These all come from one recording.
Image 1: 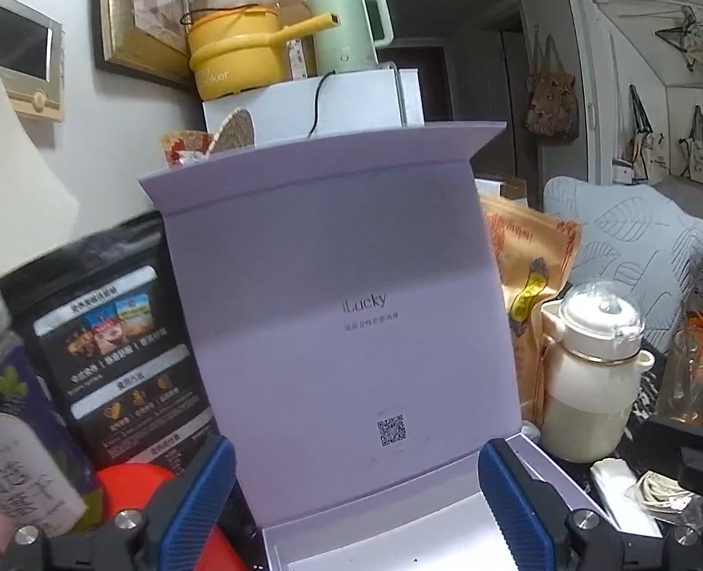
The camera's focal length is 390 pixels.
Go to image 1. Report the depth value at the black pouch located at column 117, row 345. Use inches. 7.9
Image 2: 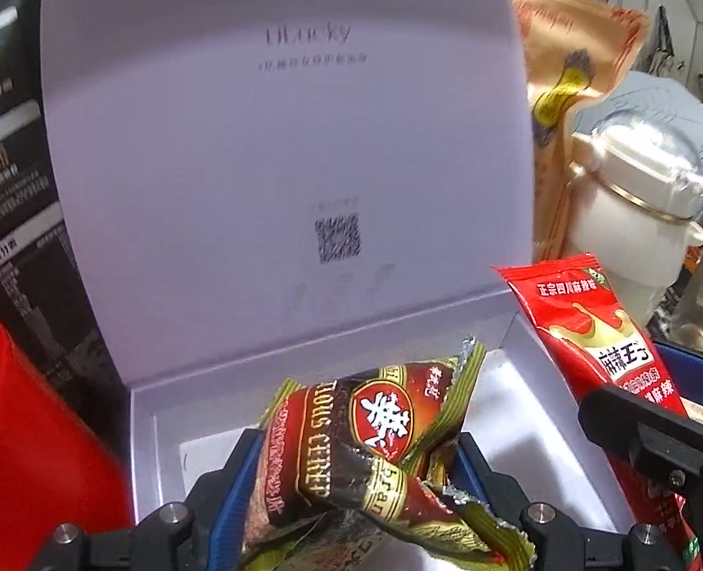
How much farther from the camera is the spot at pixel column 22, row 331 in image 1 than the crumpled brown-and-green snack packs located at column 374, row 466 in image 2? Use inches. 3.7
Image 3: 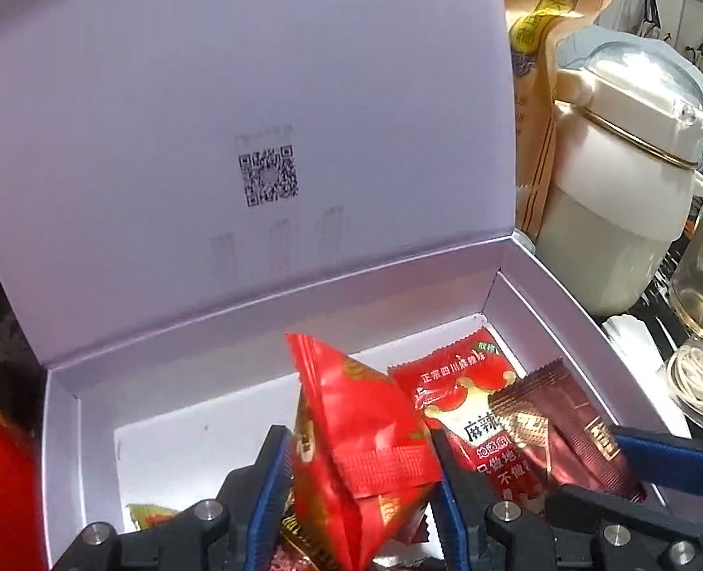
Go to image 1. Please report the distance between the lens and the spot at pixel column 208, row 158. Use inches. 7.3
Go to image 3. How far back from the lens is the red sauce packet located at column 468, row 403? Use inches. 6.4
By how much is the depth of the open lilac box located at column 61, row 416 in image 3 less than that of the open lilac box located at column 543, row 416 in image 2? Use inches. 3.4
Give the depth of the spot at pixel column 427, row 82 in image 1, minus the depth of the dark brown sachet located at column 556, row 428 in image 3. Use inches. 128.9
